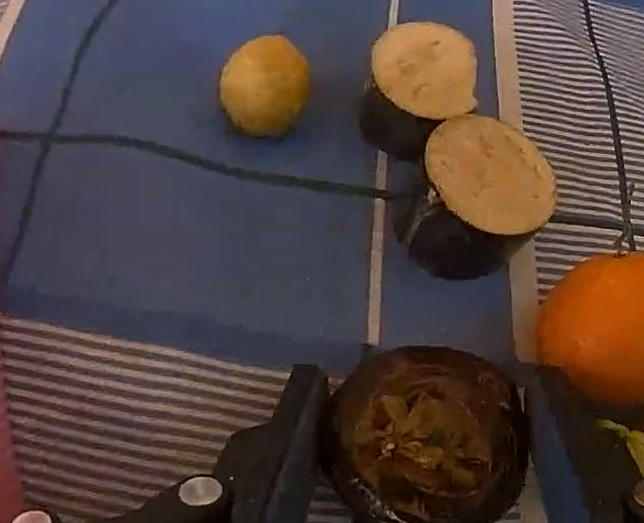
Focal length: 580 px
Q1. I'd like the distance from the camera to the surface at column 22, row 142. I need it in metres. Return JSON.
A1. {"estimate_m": 0.148}

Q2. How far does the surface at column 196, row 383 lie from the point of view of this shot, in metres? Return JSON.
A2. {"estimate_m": 0.127}

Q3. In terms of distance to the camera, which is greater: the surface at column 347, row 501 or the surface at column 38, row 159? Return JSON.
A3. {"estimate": "surface at column 38, row 159"}

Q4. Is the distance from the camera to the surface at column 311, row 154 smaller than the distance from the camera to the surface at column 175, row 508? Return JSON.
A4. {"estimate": false}

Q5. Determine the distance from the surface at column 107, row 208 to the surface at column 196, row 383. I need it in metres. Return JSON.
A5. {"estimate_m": 0.051}

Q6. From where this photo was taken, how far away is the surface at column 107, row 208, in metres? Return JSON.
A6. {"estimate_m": 0.143}

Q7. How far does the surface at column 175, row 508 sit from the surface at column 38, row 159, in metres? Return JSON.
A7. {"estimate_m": 0.109}

